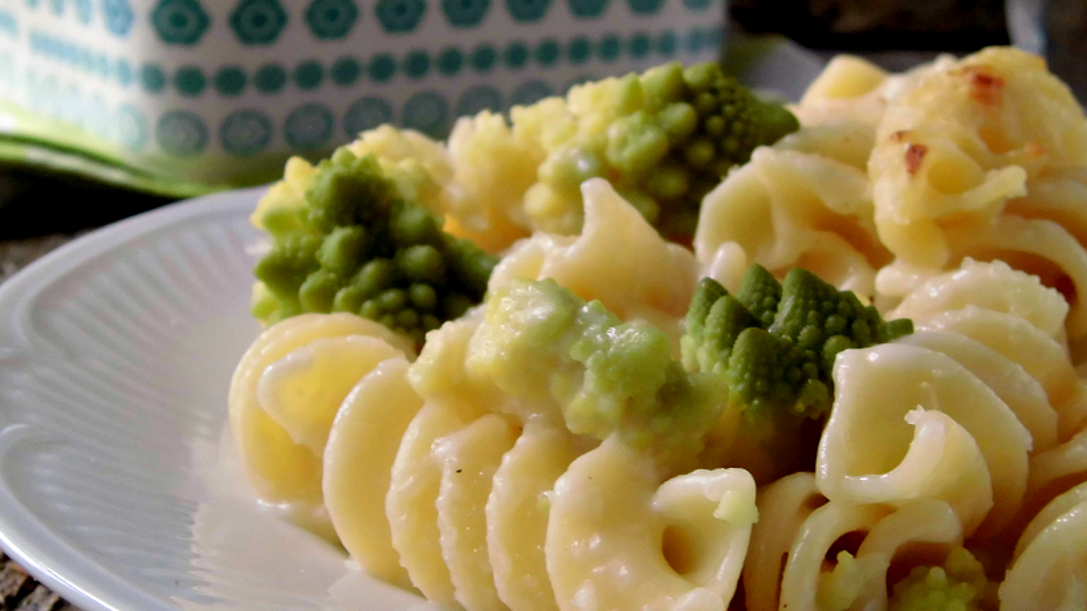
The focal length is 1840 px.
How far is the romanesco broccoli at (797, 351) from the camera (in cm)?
22.5
